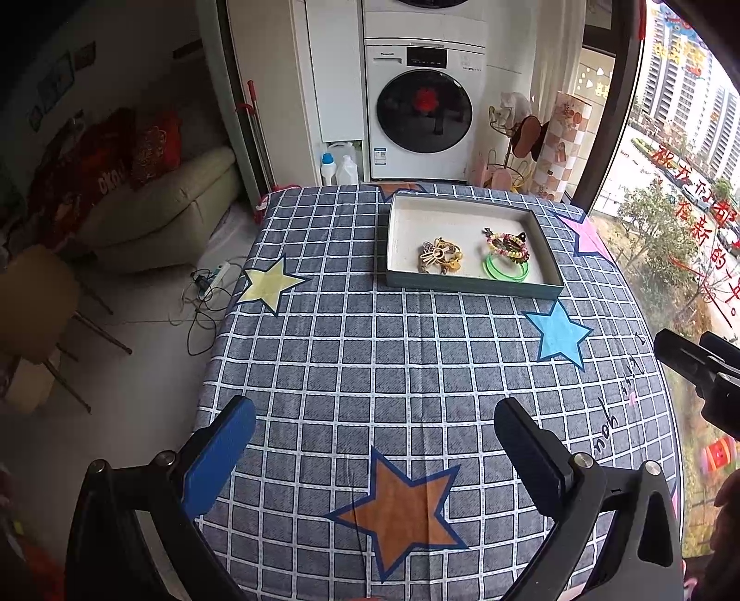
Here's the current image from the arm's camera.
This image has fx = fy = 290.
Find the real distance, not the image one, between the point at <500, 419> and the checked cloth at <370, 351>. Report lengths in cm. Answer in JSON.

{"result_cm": 27.9}

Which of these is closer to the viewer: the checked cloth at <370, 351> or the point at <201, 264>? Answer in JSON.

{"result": "checked cloth at <370, 351>"}

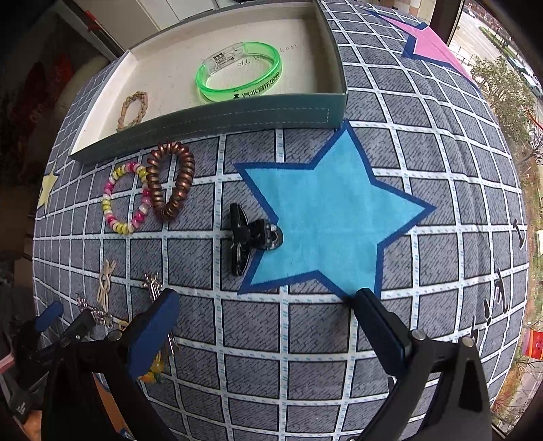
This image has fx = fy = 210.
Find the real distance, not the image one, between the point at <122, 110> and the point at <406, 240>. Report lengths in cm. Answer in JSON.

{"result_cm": 30.4}

